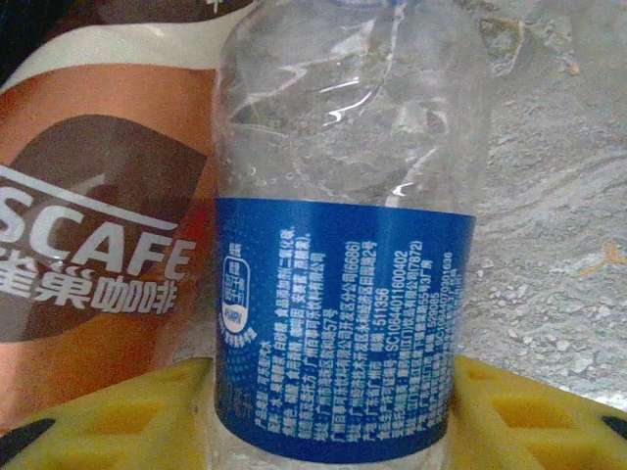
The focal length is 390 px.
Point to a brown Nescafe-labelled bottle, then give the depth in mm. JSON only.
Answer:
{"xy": [98, 245], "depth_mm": 73}

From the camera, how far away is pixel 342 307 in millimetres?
61

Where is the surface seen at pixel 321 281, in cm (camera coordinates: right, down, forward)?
(0.1, 0.7, 6.1)

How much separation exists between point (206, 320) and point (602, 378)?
0.121 meters

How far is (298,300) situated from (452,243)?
0.029 metres

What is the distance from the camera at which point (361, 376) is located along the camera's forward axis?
0.206ft

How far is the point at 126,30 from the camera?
7.7 cm

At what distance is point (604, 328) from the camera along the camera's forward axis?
0.108 metres

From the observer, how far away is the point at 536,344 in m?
0.112

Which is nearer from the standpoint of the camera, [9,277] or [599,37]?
[9,277]

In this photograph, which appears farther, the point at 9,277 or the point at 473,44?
the point at 473,44

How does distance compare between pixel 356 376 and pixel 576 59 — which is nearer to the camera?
pixel 356 376

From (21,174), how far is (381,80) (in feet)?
0.218

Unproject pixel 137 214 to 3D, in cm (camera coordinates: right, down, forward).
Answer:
(-3.6, -0.4, 7.7)

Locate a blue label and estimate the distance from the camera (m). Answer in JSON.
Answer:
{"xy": [343, 294], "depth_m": 0.061}

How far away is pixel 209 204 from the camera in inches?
3.60

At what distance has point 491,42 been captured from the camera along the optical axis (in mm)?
103

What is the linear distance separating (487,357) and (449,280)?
0.060 meters

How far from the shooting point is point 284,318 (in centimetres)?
6.2
